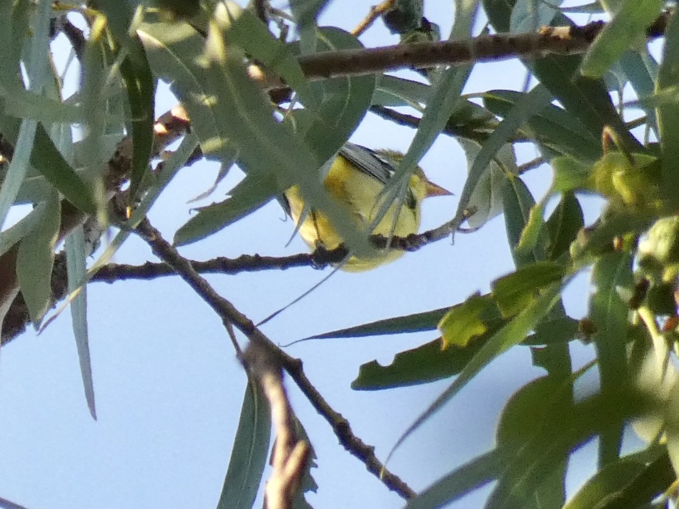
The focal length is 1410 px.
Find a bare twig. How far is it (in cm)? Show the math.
Location: (452, 52)
Edge pixels: (301, 68), (598, 33)
Span in the image = sqrt((598 - 301)^2 + (68 - 33)^2) = 299 px
Real span ≈ 13.8 cm
Distance from the camera = focal length * real span / span in the image = 1410 * 13.8 / 299 = 65.1 cm
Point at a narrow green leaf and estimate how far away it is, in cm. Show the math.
Location: (266, 131)
Edge pixels: (206, 43), (359, 254)
Span in the image = sqrt((359 - 206)^2 + (254 - 43)^2) = 261 px
Real span ≈ 10.7 cm
Distance from the camera = focal length * real span / span in the image = 1410 * 10.7 / 261 = 57.8 cm
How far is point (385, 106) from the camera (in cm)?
83.6
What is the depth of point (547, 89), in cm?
67.0
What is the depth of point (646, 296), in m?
0.586
